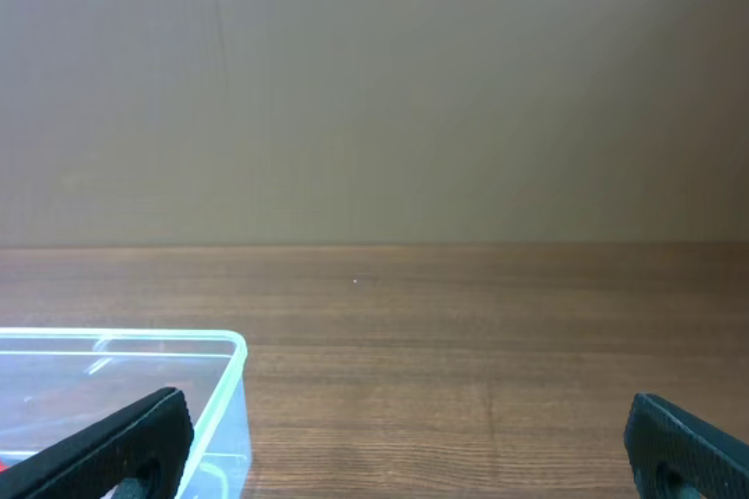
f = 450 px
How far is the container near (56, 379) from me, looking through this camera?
Roughly 0.297 m.
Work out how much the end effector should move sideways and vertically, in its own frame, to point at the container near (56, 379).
Left by 0.236 m / down by 0.132 m.
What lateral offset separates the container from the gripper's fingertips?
Left by 0.236 m.
